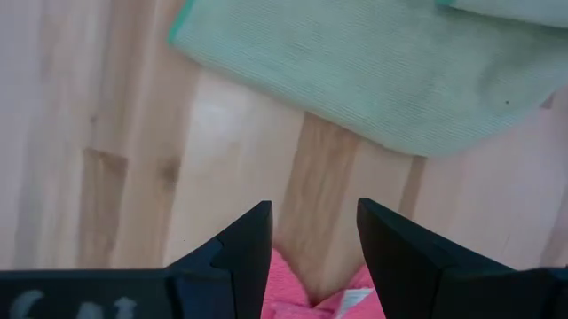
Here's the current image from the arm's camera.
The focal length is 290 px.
Turn this photo upside down. Is the gripper then to the left or right of the teal hem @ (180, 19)?
Answer:
left
Which side of the teal hem do I nudge, left or right, so it ends up closer to the middle of the image?
Answer:
left
